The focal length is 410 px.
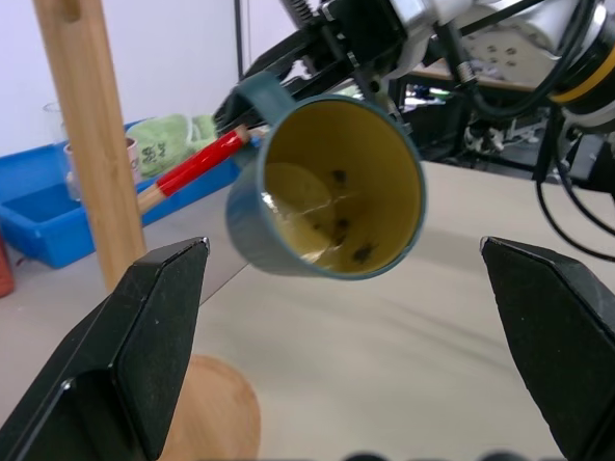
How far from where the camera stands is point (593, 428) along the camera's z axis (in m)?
0.065

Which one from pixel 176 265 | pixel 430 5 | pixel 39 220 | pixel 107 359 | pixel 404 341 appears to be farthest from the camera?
pixel 39 220

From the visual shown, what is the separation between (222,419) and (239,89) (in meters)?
0.221

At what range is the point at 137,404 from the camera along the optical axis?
64 mm

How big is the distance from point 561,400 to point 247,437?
0.797 ft

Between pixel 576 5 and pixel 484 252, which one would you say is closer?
pixel 484 252

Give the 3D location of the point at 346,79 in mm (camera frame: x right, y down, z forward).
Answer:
(21, -82, 221)

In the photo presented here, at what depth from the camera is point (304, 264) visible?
160mm

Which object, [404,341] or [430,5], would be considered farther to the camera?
[404,341]

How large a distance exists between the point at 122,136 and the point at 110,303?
0.132 m

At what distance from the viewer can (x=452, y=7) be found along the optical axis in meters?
0.212

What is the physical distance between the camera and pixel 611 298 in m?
0.068

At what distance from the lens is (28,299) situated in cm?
41.5

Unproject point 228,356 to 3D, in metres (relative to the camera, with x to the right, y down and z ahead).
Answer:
(-0.066, 0.106, 0.344)

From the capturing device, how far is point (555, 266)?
0.073 metres

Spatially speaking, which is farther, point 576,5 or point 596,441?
point 576,5

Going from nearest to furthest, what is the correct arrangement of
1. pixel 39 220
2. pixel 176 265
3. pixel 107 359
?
pixel 107 359, pixel 176 265, pixel 39 220

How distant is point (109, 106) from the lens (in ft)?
0.557

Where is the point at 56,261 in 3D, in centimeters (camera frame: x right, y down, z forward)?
(-27.7, 3.4, 45.3)

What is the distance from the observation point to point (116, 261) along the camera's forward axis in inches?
7.68

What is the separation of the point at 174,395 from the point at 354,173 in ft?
0.504

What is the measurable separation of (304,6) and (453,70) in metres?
0.088

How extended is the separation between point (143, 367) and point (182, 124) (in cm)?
62.1
